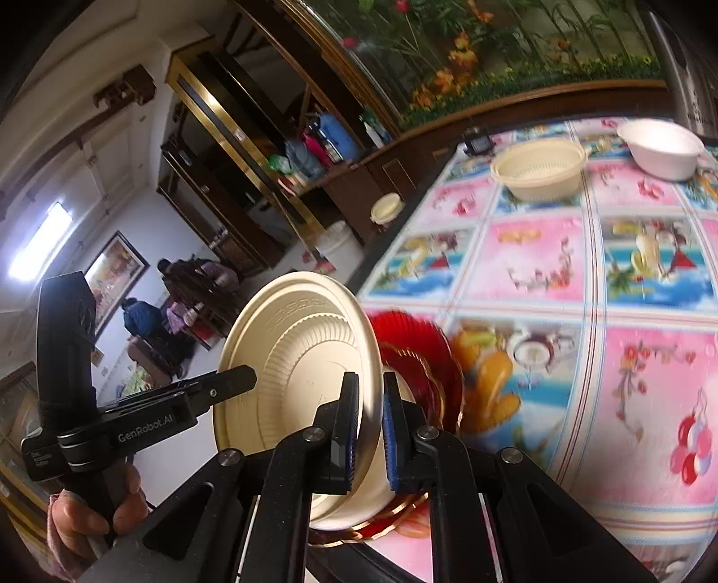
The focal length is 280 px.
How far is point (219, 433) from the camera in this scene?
16.3 cm

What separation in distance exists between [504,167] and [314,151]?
5.712 ft

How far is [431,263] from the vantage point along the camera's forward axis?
0.338 m

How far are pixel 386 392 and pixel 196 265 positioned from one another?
3.332 meters

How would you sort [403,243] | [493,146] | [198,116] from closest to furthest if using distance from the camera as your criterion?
[403,243], [493,146], [198,116]

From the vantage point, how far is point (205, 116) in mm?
1622

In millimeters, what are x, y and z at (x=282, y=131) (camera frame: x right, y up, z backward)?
(-682, 1434, -1821)

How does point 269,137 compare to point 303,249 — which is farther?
point 303,249

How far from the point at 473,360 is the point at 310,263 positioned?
2.684m

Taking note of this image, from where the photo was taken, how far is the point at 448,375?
0.174 m

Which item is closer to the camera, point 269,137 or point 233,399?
point 233,399

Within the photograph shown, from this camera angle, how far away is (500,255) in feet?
0.900

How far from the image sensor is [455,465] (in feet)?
0.201

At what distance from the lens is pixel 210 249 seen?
4.262 meters

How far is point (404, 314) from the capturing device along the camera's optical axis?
0.743 feet

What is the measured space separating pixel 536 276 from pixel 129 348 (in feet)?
15.758

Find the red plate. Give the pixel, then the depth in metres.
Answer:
(415, 358), 0.210 metres

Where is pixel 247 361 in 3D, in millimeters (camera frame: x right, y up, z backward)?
(-91, -40, -193)
